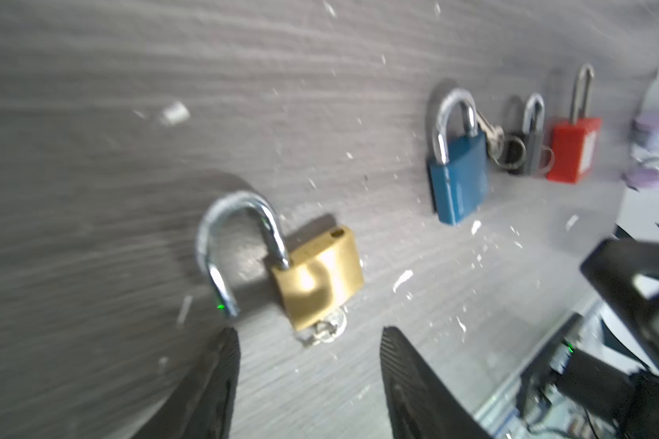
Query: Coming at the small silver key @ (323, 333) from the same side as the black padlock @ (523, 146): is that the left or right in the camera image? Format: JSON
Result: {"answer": "right"}
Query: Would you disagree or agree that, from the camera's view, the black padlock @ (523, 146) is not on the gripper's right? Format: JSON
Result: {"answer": "disagree"}
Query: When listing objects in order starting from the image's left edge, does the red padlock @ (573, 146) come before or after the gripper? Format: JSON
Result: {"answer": "after"}
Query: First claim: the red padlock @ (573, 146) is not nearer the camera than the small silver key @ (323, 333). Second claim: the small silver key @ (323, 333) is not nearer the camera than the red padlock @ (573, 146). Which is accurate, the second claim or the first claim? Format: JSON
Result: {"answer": "the first claim"}
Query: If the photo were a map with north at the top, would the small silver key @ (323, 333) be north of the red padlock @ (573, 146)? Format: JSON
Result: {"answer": "no"}
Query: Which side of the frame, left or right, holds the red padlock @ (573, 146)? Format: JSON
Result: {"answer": "right"}
